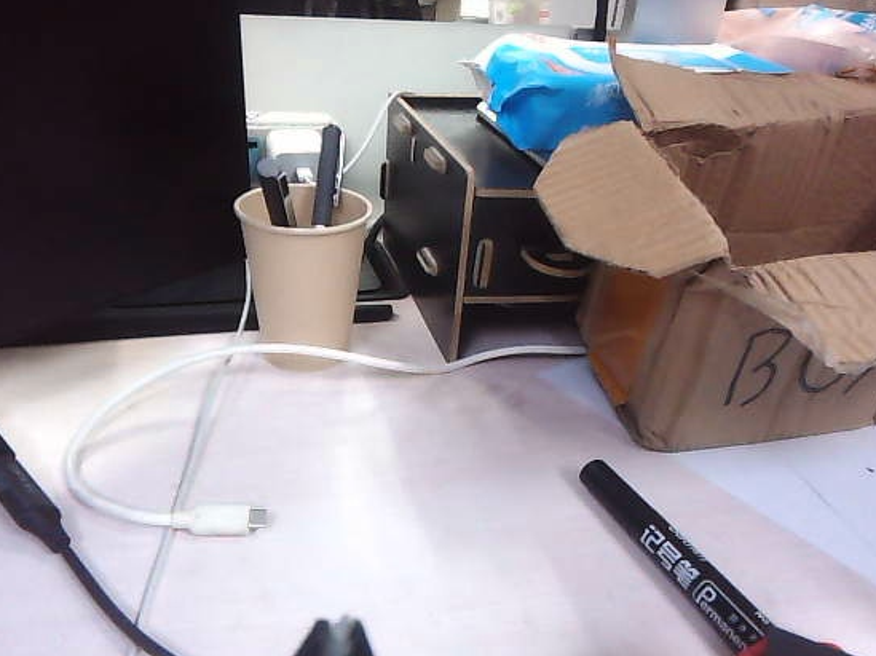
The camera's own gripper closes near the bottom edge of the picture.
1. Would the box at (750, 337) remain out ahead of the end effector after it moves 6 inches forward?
yes
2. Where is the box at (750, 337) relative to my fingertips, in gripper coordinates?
right: 6.4 inches, then down: 3.0 inches, then forward: 9.3 inches
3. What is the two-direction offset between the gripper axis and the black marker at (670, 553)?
right: 4.5 inches, then down: 5.4 inches
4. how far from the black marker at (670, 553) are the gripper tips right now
~9.4 inches
